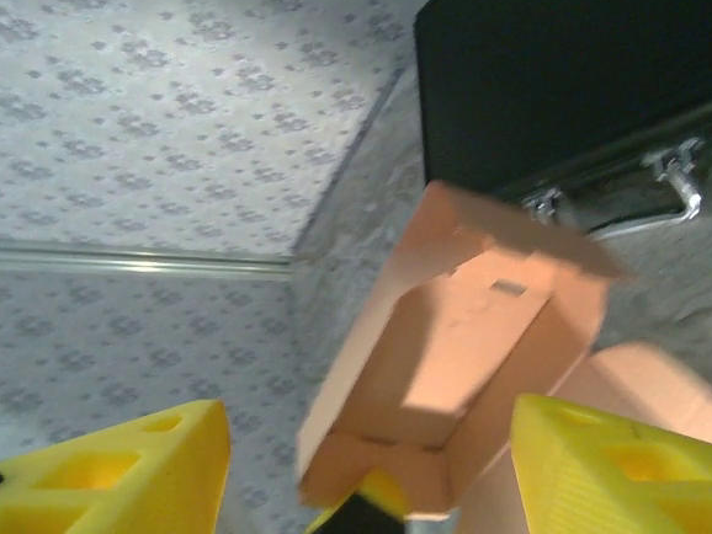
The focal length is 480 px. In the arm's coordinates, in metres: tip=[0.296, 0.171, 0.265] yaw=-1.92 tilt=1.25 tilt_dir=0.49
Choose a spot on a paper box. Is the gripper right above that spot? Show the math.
Paper box: at (462, 350)
Going straight down, the gripper lands: right of the picture
Offset right in the picture ≈ -0.148 m
Offset up in the picture ≈ 0.016 m
Picture right, in the arm's axes = (cos(yaw), sin(yaw)) = (cos(-1.92), sin(-1.92)) = (-0.342, -0.940)
Picture up, in the arm's axes = (-sin(yaw), cos(yaw)) = (0.940, -0.342)
Move = offset right × picture right + offset up × picture up = -0.148 × (-0.342, -0.940) + 0.016 × (0.940, -0.342) = (0.066, 0.134) m
Target = tip + move = (0.296, 0.171) + (0.066, 0.134) = (0.362, 0.305) m
Distance to move = √(0.066² + 0.134²) = 0.149 m
Lined up (within 0.02 m)? 0.149 ≥ 0.02, so no
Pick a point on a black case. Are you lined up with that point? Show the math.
Black case: at (585, 54)
Going straight down, the gripper lands: right of the picture
Offset right in the picture ≈ -0.079 m
Offset up in the picture ≈ 0.181 m
Picture right, in the arm's axes = (cos(yaw), sin(yaw)) = (cos(-1.92), sin(-1.92)) = (-0.342, -0.940)
Picture up, in the arm's axes = (-sin(yaw), cos(yaw)) = (0.940, -0.342)
Move = offset right × picture right + offset up × picture up = -0.079 × (-0.342, -0.940) + 0.181 × (0.940, -0.342) = (0.197, 0.012) m
Target = tip + move = (0.296, 0.171) + (0.197, 0.012) = (0.493, 0.183) m
Distance to move = √(0.197² + 0.012²) = 0.197 m
Lined up (within 0.02 m)? 0.197 ≥ 0.02, so no
